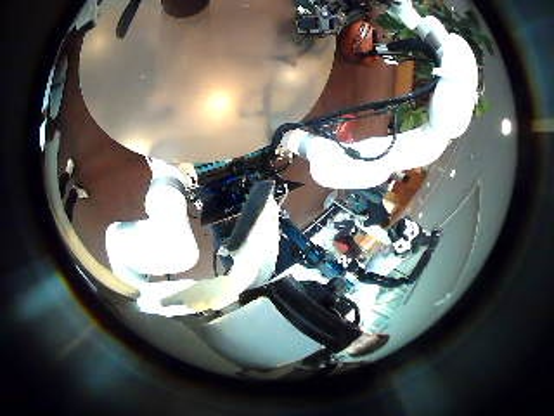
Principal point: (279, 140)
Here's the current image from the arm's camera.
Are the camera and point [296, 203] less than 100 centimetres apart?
no
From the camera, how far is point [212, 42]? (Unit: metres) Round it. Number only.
0.24
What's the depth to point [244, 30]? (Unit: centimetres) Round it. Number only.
27
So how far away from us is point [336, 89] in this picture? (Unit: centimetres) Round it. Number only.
176
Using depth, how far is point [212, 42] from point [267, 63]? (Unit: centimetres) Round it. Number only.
16
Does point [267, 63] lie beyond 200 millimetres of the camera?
yes
